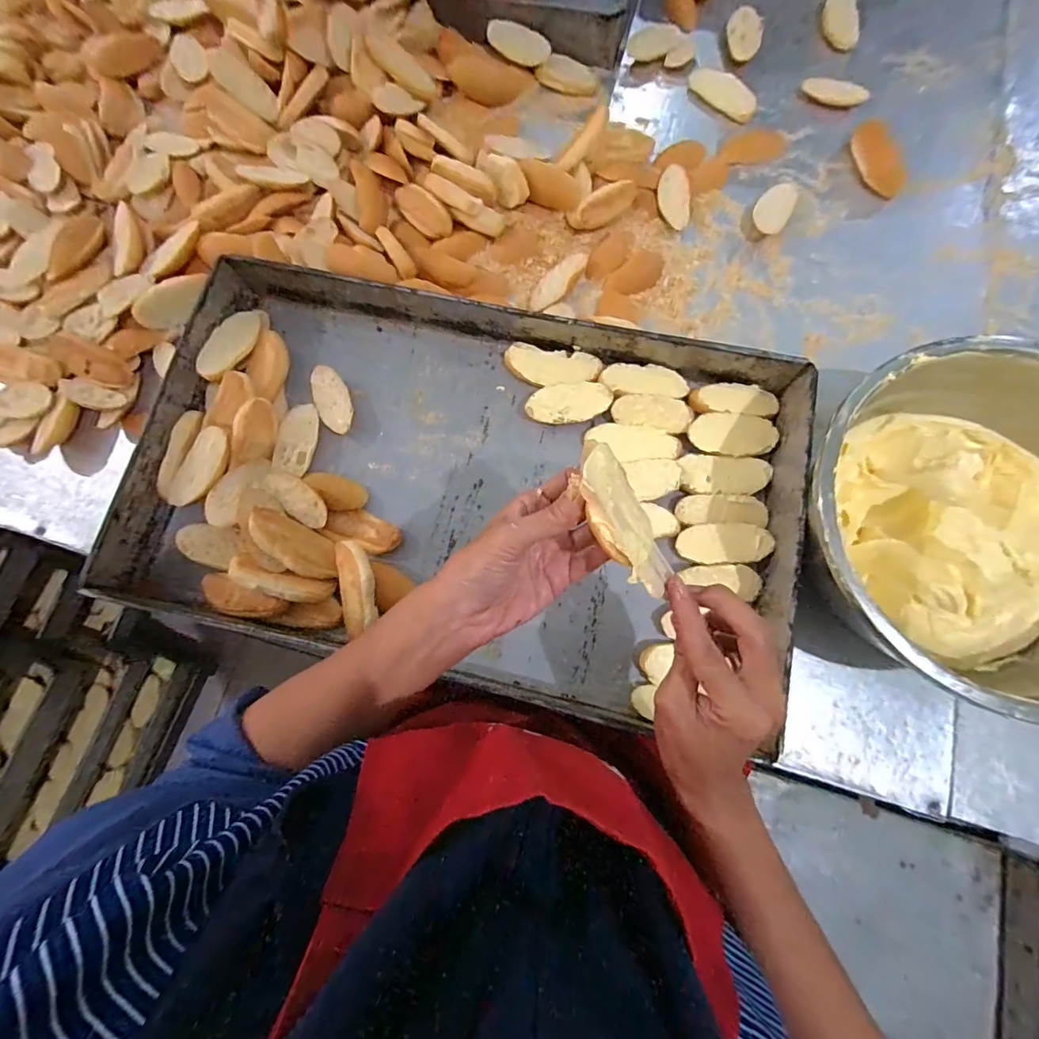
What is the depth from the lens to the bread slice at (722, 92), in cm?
59.4
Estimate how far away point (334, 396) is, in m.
0.499
